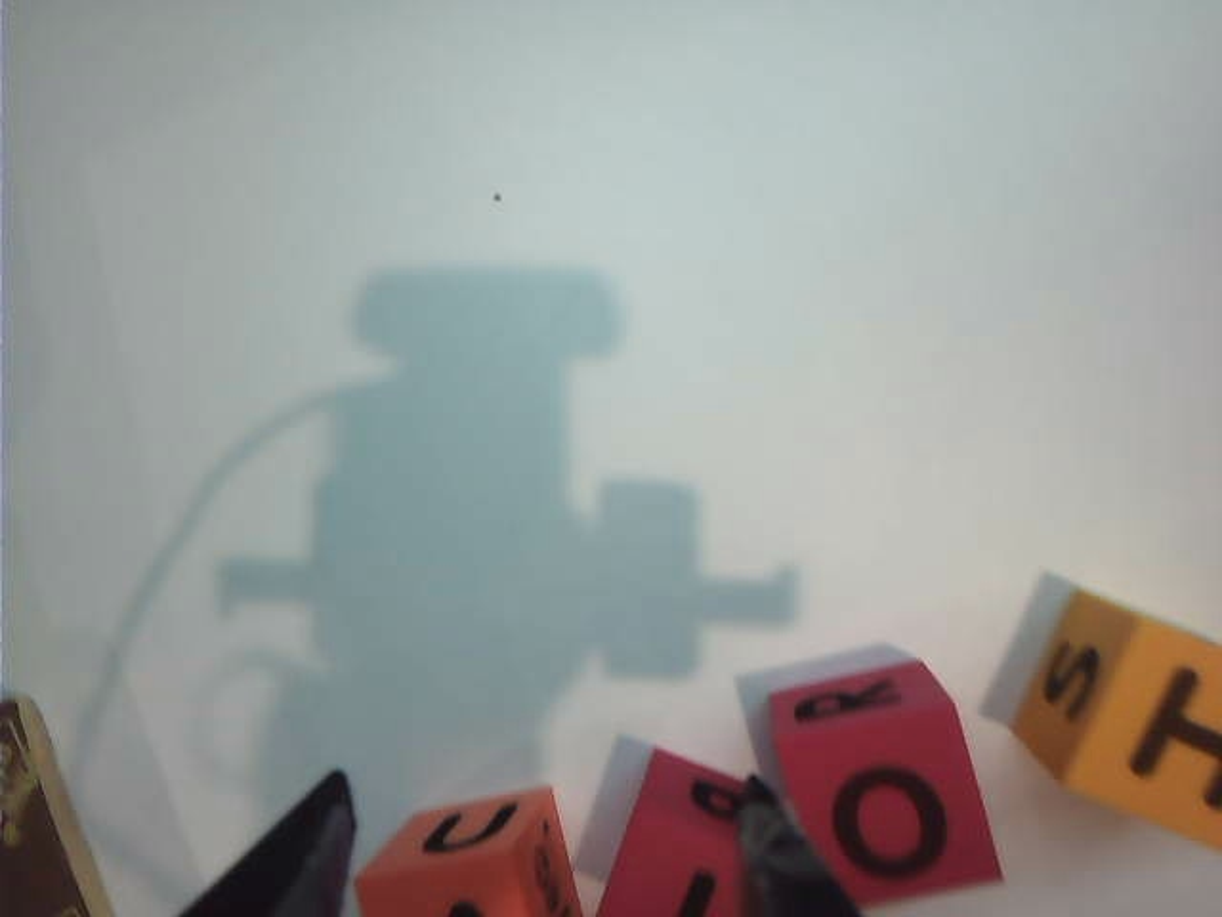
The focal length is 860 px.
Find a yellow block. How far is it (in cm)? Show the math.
Position in the image: (1125, 709)
Endpoints: (1109, 803), (1180, 629)
Apparent size = √((1180 − 1109)² + (803 − 629)²) = 188 px
Actual size ≈ 4.7 cm
Depth = focal length × actual size / apparent size = 860 × 4.7 / 188 = 21.5 cm
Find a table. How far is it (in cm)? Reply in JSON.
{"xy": [766, 232], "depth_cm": 27.8}
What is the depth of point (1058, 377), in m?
0.264
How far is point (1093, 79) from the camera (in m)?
0.257
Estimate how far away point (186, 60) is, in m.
0.315
